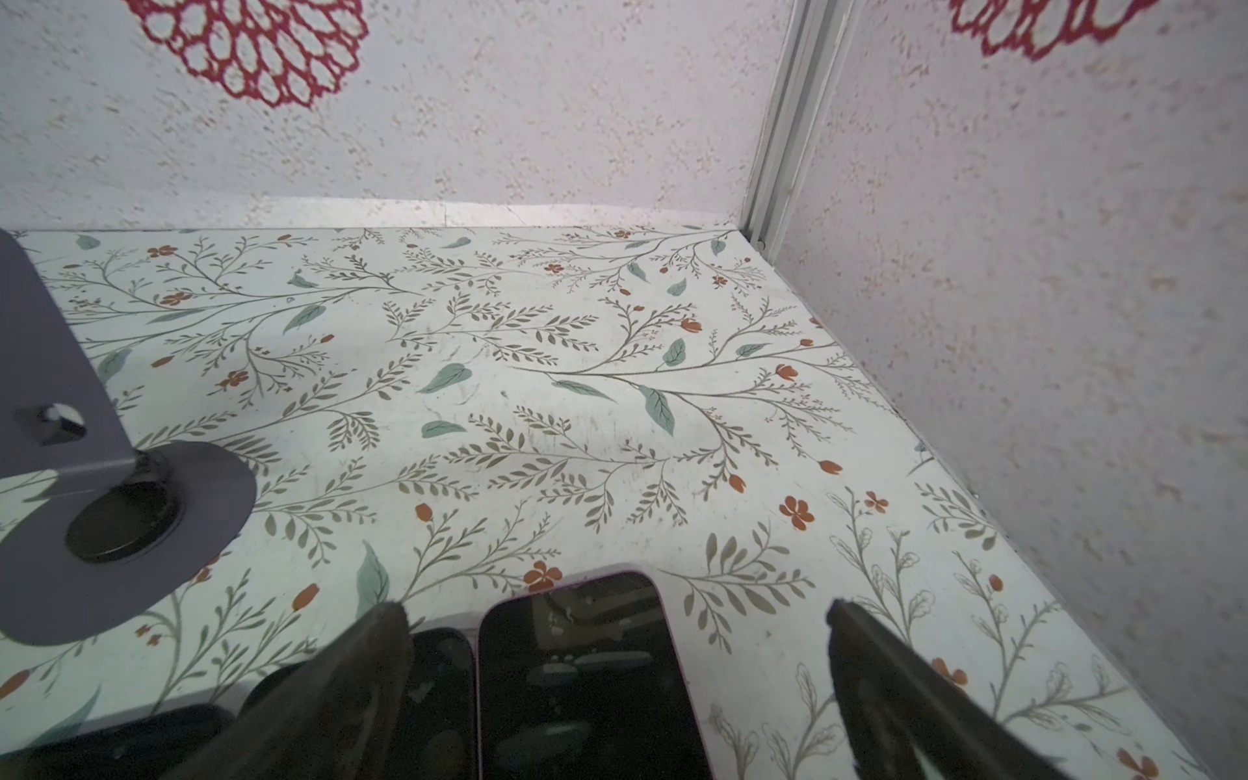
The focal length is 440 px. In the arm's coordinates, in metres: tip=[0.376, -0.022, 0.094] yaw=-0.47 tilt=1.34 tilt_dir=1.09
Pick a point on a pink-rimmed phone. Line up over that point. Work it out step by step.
Pink-rimmed phone: pixel (581, 675)
Spot straight below the gripper: (603, 730)
Gap right in the picture ≈ -0.009 m
Gap up in the picture ≈ 0.015 m
Picture right, in the arm's axes = (cos(yaw), sin(yaw)) = (cos(-0.47), sin(-0.47)) = (0.892, -0.453)
Picture up, in the arm's axes = (-sin(yaw), cos(yaw)) = (0.453, 0.892)
Move = gap right × picture right + gap up × picture up = -0.009 × (0.892, -0.453) + 0.015 × (0.453, 0.892) = (-0.001, 0.017) m
Target = tip + move = (0.376, -0.022) + (-0.001, 0.017) = (0.375, -0.005) m
Length of the move = √((-0.001)² + 0.017²) = 0.017 m
Lined up before moving (within 0.02 m)? 0.017 < 0.02, so yes
